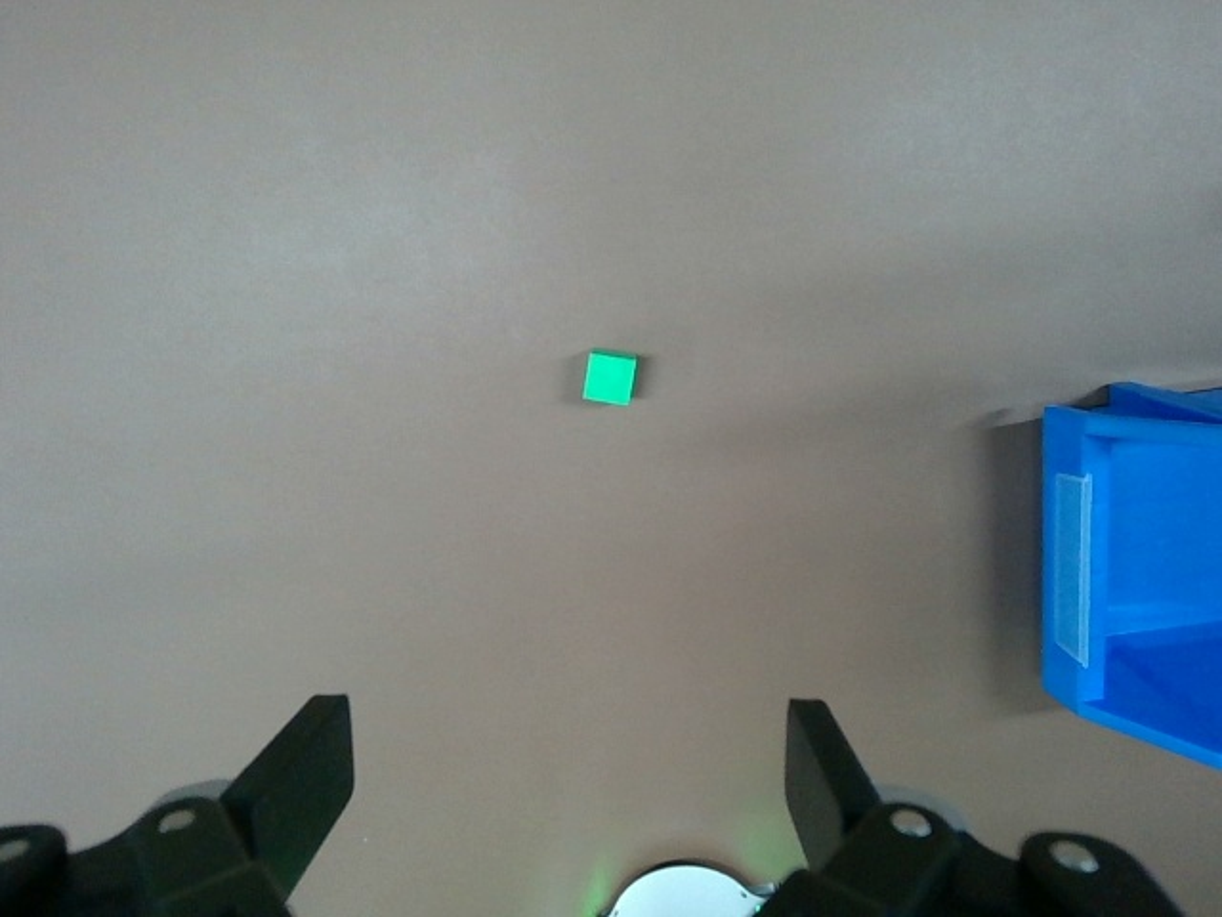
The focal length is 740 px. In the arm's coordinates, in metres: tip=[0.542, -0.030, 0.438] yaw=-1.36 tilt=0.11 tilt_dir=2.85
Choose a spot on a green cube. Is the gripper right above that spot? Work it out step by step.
Green cube: pixel (608, 371)
Going straight down, the gripper lands at: (632, 442)
Error right in the picture ≈ -0.017 m
Error up in the picture ≈ 0.059 m
Picture right, in the arm's axes = (cos(yaw), sin(yaw)) = (cos(-1.36), sin(-1.36)) = (0.209, -0.978)
Picture up, in the arm's axes = (-sin(yaw), cos(yaw)) = (0.978, 0.209)
Move = error right × picture right + error up × picture up = -0.017 × (0.209, -0.978) + 0.059 × (0.978, 0.209) = (0.054, 0.029) m
Goal = tip + move = (0.542, -0.030) + (0.054, 0.029) = (0.596, -0.001) m
Length of the move = √(0.054² + 0.029²) = 0.061 m
Lined up (within 0.02 m)? 0.061 ≥ 0.02, so no
